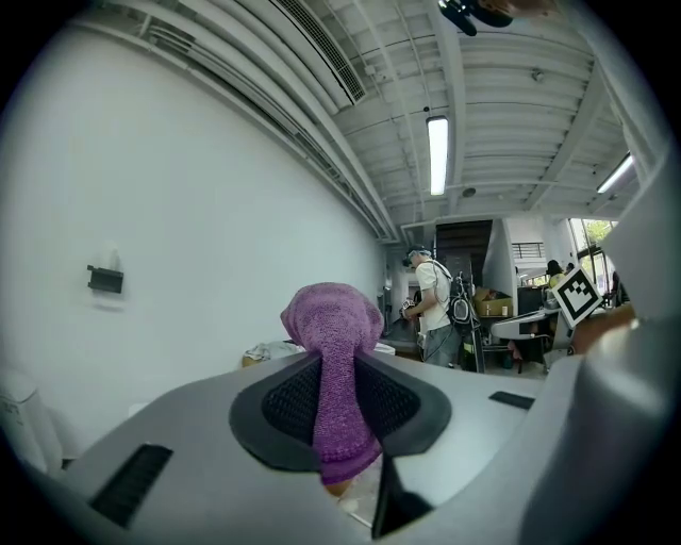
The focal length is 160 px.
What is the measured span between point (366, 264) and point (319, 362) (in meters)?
2.891

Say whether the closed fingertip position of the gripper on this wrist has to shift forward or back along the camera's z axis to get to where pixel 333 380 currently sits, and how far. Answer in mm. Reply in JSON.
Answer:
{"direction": "back", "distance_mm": 19}

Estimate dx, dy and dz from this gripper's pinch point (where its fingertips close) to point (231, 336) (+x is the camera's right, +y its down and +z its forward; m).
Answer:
(-0.657, 0.343, 0.751)

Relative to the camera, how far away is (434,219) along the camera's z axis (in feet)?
8.839

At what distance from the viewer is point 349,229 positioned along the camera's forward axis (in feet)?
7.817

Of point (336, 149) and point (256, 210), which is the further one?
point (336, 149)

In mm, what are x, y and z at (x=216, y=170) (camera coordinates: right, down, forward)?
(-765, -661, 786)

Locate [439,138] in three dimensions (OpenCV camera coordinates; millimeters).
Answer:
(946, -1222, 1045)

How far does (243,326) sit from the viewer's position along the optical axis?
3.078 ft

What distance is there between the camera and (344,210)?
7.498ft

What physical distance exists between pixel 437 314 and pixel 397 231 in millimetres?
2632

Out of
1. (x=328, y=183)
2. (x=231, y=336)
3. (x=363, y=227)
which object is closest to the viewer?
(x=231, y=336)

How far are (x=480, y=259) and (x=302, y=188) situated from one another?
13.681ft

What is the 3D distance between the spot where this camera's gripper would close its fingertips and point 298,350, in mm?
1136

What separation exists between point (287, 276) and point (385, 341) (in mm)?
2427

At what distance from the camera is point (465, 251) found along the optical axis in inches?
123.77

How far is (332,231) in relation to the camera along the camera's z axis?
196.2cm

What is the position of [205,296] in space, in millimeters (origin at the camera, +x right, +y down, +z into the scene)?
(-730, 130, 756)

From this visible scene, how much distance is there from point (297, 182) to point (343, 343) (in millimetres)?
1694

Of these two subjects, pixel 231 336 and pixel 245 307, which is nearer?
pixel 231 336

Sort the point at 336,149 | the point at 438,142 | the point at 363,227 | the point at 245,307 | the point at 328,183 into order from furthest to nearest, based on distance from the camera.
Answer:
1. the point at 363,227
2. the point at 328,183
3. the point at 336,149
4. the point at 438,142
5. the point at 245,307

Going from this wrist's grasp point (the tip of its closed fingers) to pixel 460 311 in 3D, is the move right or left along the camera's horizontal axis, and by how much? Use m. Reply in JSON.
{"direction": "right", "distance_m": 0.896}

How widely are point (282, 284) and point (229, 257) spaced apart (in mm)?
470

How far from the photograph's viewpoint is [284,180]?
130.3cm

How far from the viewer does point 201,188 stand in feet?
2.365

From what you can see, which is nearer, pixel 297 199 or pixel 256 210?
pixel 256 210

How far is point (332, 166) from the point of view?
1.706m
